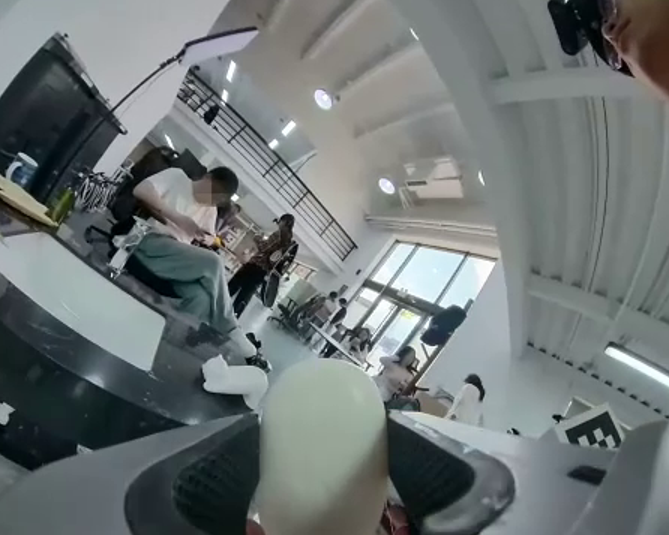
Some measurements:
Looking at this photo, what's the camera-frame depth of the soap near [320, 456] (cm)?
The camera is 6.8 cm from the soap near [320, 456].
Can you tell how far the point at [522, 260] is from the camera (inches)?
The point at [522, 260] sits about 71.7 in away.
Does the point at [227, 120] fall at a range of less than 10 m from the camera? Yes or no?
yes
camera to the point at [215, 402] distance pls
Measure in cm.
Maybe 36.1 cm.
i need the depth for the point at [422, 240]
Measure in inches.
Roughly 251.7 in from the viewpoint.
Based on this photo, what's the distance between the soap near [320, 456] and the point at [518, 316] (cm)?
My estimate is 329.0 cm.
